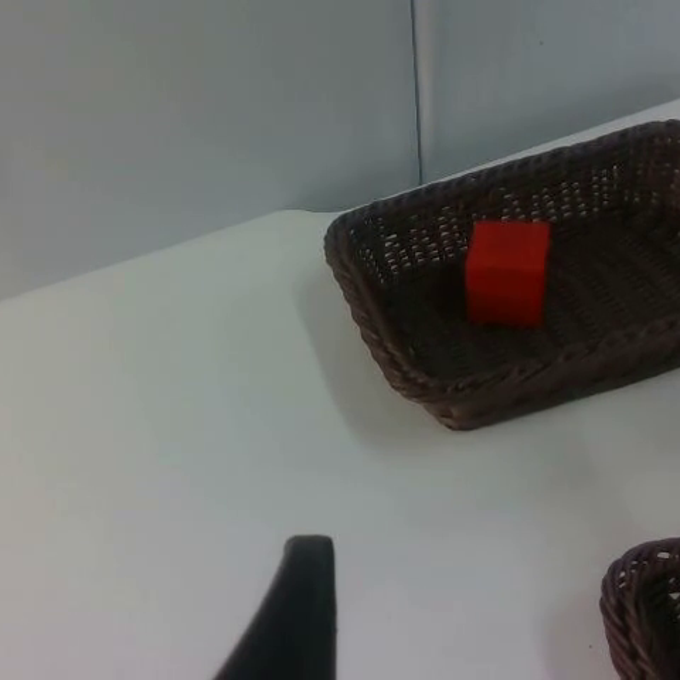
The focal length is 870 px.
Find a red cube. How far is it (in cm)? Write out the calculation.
Pixel: (507, 272)
Endpoints: (501, 323), (510, 221)
Apparent size = sqrt((510 - 501)^2 + (323 - 221)^2) = 102 px
Real size ≈ 6.8 cm
Distance = focal length * real size / apparent size = 870 * 6.8 / 102 = 58.0 cm
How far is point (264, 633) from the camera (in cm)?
8.8
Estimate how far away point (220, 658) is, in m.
0.478
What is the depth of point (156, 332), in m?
0.664
